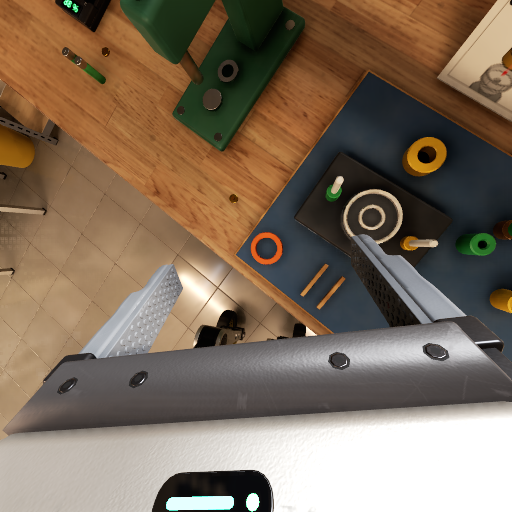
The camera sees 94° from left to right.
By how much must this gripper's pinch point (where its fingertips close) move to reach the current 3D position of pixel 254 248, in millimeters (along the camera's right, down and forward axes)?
(-5, -17, 221)

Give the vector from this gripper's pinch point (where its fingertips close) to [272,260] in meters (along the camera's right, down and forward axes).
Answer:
(0.022, 0.002, 0.216)

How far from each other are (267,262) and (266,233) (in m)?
0.045

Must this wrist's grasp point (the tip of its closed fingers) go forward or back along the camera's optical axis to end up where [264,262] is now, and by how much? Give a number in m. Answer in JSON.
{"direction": "forward", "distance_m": 0.219}

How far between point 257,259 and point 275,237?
0.044 metres

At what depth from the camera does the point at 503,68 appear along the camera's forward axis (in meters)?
0.278

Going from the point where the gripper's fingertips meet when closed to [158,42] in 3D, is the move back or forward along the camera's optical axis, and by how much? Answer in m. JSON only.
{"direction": "forward", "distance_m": 0.084}

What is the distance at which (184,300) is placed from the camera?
1.379m

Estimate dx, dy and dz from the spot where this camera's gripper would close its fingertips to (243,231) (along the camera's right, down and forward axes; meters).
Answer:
(-0.024, -0.046, 0.242)

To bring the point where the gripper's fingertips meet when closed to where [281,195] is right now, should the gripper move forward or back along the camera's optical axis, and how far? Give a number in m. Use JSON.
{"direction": "forward", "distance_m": 0.213}

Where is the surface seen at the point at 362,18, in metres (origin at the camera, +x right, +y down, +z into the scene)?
(0.152, -0.338, 0.340)

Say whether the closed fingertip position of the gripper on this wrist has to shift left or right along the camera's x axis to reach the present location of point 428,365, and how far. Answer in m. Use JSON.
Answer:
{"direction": "right", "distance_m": 0.033}

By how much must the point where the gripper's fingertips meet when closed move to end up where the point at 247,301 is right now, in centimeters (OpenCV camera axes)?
(-4.9, 24.2, 114.5)

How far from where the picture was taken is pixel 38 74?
0.466 meters

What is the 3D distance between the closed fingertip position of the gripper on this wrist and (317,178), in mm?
250

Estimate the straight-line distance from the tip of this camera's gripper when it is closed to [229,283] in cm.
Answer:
118.0

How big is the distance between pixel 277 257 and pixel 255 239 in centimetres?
4.4

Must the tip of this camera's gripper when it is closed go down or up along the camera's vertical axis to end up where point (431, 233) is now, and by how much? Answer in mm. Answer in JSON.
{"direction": "up", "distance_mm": 34}

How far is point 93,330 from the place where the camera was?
5.017ft

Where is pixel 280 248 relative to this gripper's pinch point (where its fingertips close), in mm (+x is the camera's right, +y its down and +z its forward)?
(34, -17, 212)
